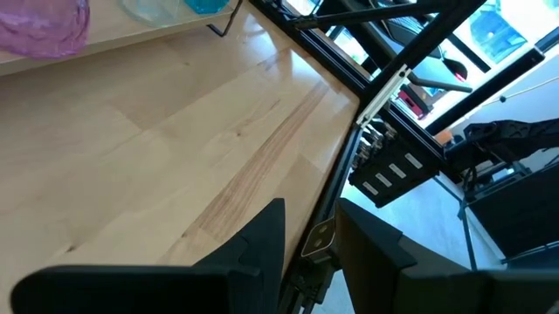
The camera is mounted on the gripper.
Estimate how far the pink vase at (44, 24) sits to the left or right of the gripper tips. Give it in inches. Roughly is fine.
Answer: Left: 8 in
